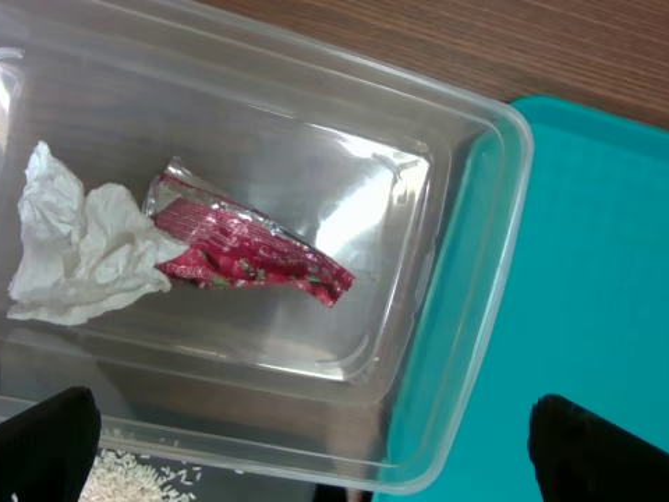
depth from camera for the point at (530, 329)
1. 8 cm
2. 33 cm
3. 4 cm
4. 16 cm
2.
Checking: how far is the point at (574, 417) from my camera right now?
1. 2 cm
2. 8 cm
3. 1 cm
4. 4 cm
2.
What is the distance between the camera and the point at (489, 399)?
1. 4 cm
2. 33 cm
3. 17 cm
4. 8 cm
2.
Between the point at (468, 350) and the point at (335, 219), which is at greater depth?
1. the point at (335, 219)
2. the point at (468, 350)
1.
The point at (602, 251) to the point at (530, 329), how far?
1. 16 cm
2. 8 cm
2.
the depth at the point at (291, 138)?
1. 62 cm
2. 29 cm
2.
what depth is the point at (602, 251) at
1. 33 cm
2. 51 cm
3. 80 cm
1.
